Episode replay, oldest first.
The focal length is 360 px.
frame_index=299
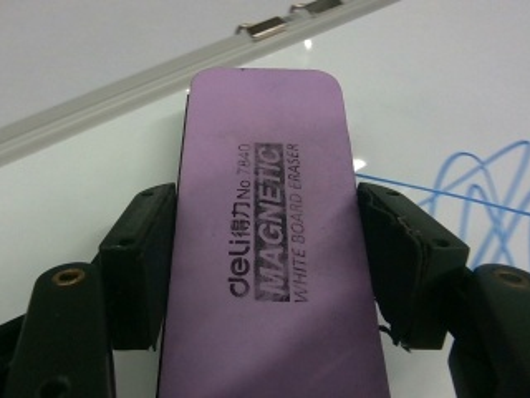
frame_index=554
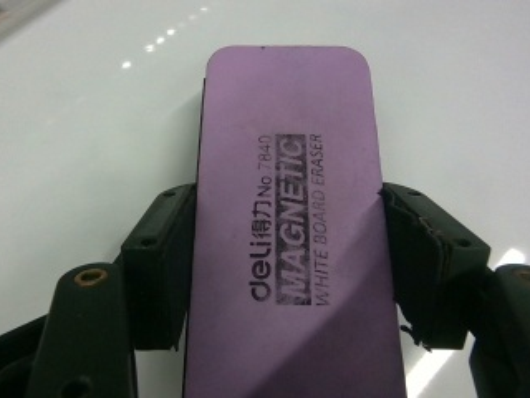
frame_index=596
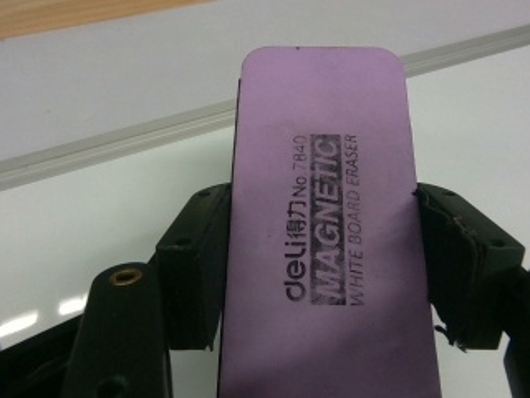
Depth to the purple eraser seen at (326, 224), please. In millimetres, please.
Depth: 85mm.
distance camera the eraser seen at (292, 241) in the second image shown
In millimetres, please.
It's roughly 84mm from the lens.
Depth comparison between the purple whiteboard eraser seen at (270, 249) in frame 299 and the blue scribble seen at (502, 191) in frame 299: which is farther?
The blue scribble is the more distant one.
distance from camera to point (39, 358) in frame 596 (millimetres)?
62mm, roughly.
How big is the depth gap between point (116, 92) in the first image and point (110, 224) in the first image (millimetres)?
Roughly 28mm.
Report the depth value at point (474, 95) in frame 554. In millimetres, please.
Point (474, 95) in frame 554 sits about 143mm away.
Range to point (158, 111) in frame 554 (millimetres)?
137mm or so.
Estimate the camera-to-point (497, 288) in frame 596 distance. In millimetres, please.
Around 64mm.
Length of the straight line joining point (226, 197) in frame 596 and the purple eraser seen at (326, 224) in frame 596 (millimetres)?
It's about 25mm.
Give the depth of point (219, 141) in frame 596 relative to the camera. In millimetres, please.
It's roughly 200mm from the lens.
